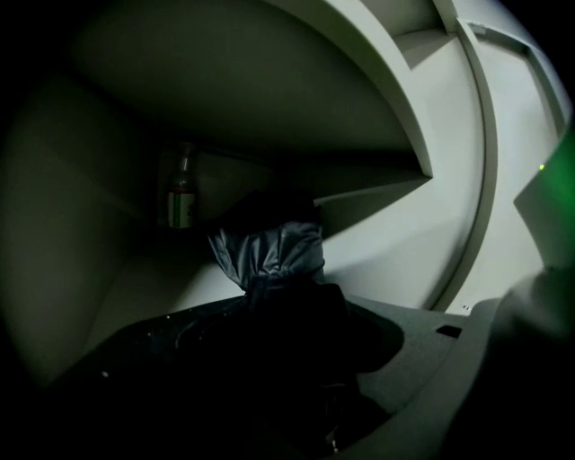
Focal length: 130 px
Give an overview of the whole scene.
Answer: A dark gripper with a shiny, wrinkled black covering reaches toward a shadowy, pale-walled compartment. A small glass bottle with a label stands at the back, and curved white panels are on the right. A green glow shows at the right edge.
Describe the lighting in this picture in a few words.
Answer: Very dim, with dark edges
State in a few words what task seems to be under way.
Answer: Possibly reaching into a compartment for a bottle
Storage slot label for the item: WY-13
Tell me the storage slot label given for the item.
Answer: The storage slot label is WY-13.
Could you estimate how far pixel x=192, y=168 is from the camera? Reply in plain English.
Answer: Approximately 26.0 cm.
